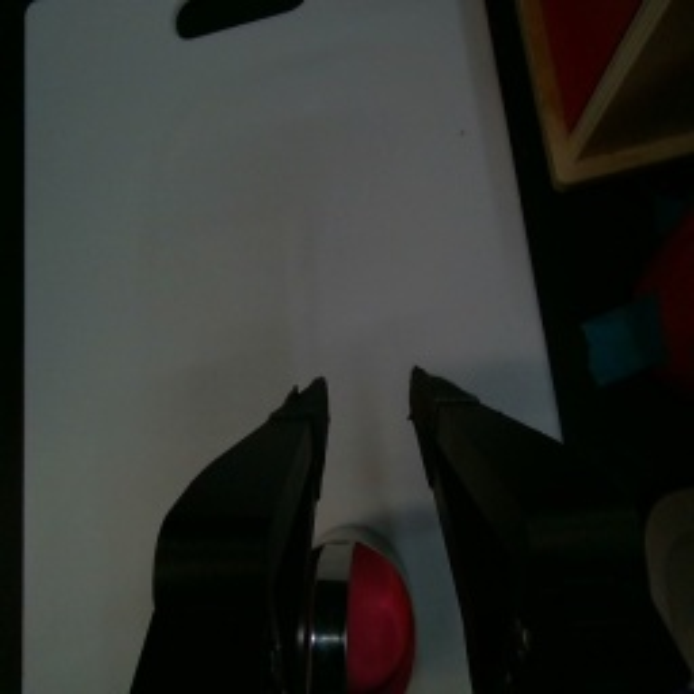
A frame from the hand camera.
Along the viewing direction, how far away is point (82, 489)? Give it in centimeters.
23.2 cm
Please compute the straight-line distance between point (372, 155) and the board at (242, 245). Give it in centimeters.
8.2 cm
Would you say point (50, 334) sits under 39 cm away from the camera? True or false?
True
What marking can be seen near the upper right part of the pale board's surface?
A small dark speck
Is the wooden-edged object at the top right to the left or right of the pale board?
Right
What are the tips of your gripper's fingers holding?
The fingertips are open and aren't holding anything.
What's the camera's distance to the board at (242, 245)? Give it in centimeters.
23.9 cm
